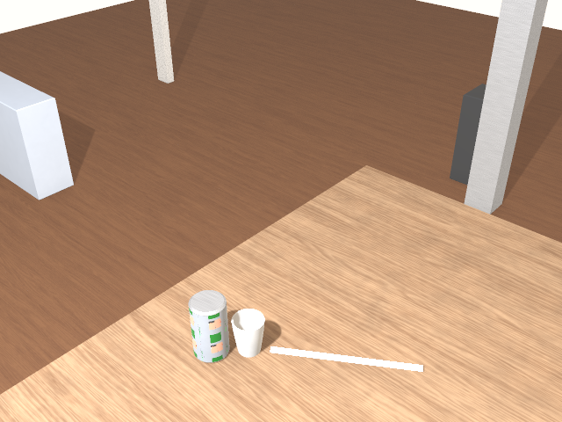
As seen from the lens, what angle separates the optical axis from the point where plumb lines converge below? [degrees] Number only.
57
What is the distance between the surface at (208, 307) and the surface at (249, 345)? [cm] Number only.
11.2
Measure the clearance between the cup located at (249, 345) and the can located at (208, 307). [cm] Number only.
0.7
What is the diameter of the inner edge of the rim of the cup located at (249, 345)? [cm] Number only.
5.4
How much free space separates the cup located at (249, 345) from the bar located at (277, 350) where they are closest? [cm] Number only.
1.8
